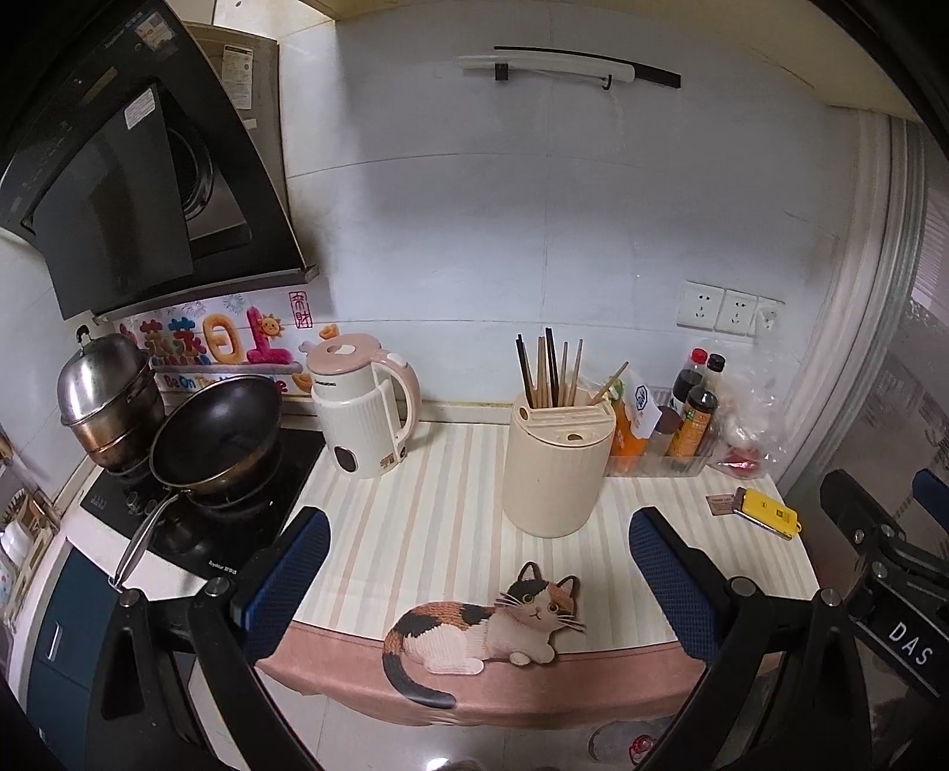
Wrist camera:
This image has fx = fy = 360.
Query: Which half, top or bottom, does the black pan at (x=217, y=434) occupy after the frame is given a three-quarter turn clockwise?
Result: bottom
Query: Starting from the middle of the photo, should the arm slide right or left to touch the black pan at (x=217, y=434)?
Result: left
